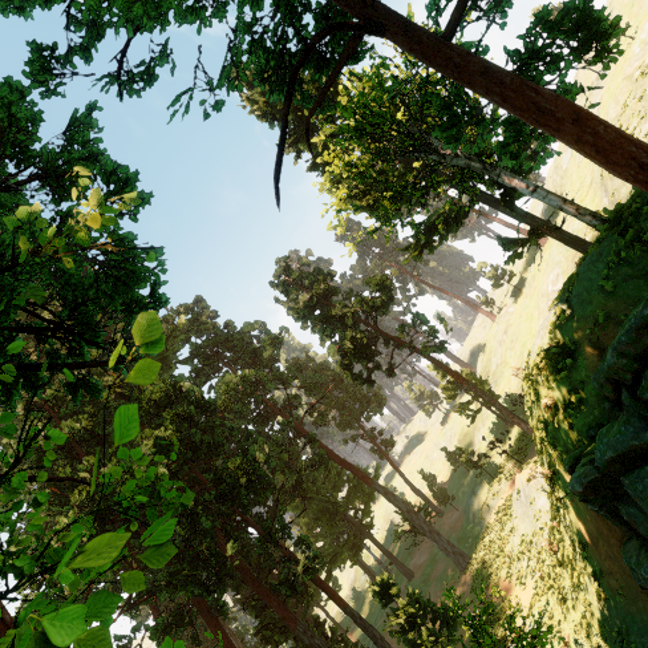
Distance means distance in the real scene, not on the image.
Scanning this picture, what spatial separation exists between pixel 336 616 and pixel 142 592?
193ft

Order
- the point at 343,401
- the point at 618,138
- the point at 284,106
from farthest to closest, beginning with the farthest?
the point at 343,401 > the point at 284,106 > the point at 618,138

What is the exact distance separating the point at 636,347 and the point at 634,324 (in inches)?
17.5

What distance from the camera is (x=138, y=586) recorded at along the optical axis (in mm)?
1562

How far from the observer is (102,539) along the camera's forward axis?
1276mm

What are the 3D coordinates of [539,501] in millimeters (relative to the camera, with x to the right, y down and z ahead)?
(11473, 9313, 23665)

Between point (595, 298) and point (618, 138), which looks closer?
point (618, 138)

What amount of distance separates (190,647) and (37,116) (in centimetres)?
6855

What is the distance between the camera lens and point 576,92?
8331 mm

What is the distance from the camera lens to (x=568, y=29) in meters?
8.37

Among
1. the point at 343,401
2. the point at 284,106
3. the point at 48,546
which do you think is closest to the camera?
the point at 48,546

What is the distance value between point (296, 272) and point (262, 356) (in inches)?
446

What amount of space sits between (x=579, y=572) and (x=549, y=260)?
3252 centimetres

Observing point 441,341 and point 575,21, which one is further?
point 441,341

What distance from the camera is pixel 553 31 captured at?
8.39 meters

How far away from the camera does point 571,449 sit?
533 inches

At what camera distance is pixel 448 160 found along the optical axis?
15.8m

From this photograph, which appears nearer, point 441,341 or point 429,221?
point 429,221

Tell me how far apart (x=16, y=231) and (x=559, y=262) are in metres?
40.3

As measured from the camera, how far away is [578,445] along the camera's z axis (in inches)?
507

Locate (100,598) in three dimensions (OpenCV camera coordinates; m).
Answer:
(-0.74, 0.90, 1.47)

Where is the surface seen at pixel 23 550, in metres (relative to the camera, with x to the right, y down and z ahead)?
(-2.87, 2.13, 4.16)

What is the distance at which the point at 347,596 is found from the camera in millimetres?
72639
